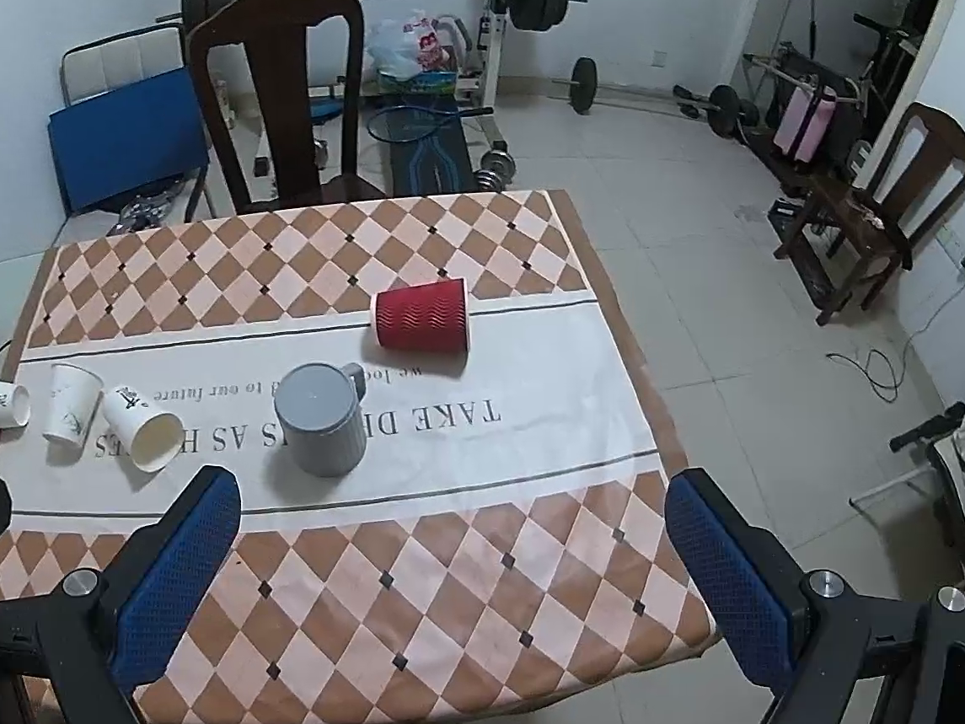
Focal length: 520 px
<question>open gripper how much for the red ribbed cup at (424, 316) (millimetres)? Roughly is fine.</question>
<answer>107 millimetres</answer>
